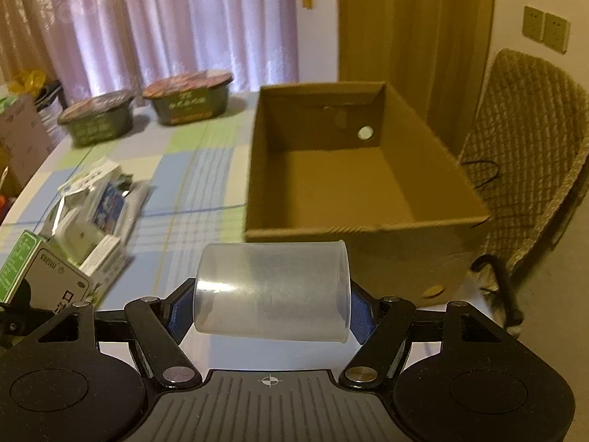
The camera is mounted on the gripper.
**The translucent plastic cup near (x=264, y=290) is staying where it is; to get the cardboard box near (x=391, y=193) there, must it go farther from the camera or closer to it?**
closer

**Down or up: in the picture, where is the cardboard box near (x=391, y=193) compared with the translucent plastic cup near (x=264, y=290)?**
up

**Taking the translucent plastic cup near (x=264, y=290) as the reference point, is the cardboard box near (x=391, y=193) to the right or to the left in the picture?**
right

